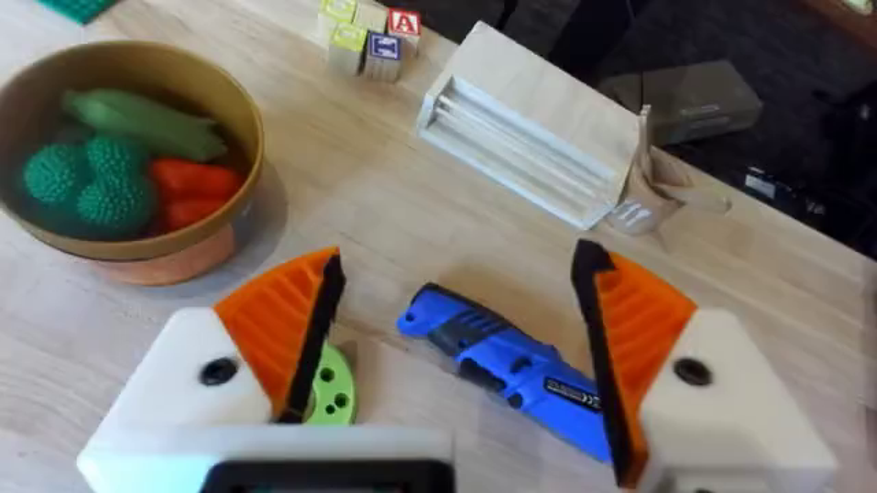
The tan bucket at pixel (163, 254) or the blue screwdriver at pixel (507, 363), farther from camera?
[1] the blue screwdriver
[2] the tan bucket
1
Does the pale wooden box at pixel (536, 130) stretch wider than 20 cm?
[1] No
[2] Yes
1
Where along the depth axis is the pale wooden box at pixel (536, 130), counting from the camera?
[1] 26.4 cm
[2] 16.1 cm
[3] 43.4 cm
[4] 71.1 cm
3
